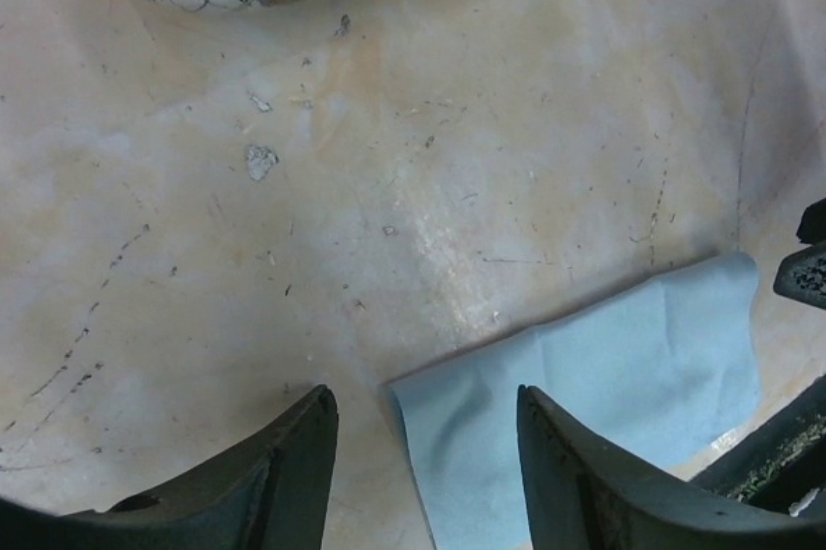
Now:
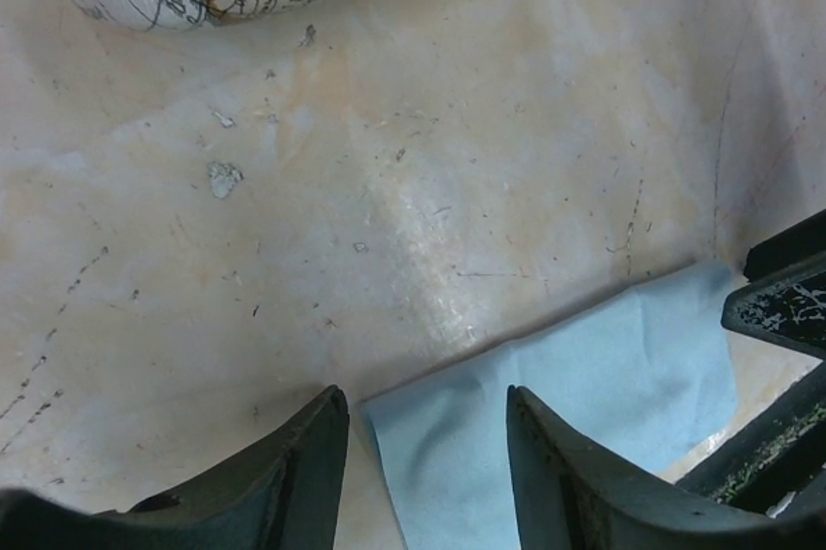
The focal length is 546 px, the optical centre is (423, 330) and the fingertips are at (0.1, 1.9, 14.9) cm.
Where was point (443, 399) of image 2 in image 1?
[467, 382]
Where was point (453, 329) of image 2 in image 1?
[478, 313]
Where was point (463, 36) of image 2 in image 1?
[491, 28]
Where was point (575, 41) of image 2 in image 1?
[601, 33]
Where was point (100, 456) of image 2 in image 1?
[137, 427]
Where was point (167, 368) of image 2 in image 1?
[203, 343]
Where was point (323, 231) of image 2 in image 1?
[354, 215]
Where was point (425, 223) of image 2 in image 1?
[452, 209]
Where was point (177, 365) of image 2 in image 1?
[212, 341]
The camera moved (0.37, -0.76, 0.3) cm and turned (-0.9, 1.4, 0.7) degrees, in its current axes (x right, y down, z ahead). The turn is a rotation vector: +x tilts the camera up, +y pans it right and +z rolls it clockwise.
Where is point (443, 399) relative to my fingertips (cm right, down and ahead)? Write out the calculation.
In image 1: (467, 382)
Lens distortion: small
Corrected for the turn = (467, 382) rotated by (0.9, -1.4, -0.7) degrees = (454, 373)
Shift in y = 373 − 399 = -26 px
Pixels from centre = 373 − 330 = 43 px
Depth = (focal length × move down − pixels from centre × move ahead) ÷ shift = (546 × (-0.76) − 43 × 0.3) ÷ (-26) = (-414.96 − 12.9) ÷ (-26) = -427.86 ÷ (-26) = 16.5 cm
Right of the camera = (x − centre x) × depth ÷ focal length = (443 − 423) × 16.5 ÷ 546 = 0.6 cm
Down from the camera = (y − centre y) × depth ÷ focal length = (399 − 330) × 16.5 ÷ 546 = 2.1 cm
Offset = (right, down, depth) − fingertips = (0.6, 2.1, 16.5) − (0.1, 1.9, 14.9) = (0.5, 0.2, 1.6) cm
Between the fingers? maybe
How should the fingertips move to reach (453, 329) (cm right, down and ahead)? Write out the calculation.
In image 1: (478, 313)
Lens distortion: small
Corrected for the turn = (478, 313) rotated by (0.9, -1.4, -0.7) degrees = (464, 304)
Shift in y = 304 − 329 = -25 px
Pixels from centre = 304 − 330 = -26 px
Depth = (focal length × move down − pixels from centre × move ahead) ÷ shift = (546 × (-0.76) − (-26) × 0.3) ÷ (-25) = (-414.96 − (-7.8)) ÷ (-25) = -407.16 ÷ (-25) = 16.3 cm
Right of the camera = (x − centre x) × depth ÷ focal length = (453 − 423) × 16.3 ÷ 546 = 0.9 cm
Down from the camera = (y − centre y) × depth ÷ focal length = (329 − 330) × 16.3 ÷ 546 = 0.0 cm
Offset = (right, down, depth) − fingertips = (0.9, 0.0, 16.3) − (0.1, 1.9, 14.9) = (0.8, -1.9, 1.4) cm
Between the fingers? no
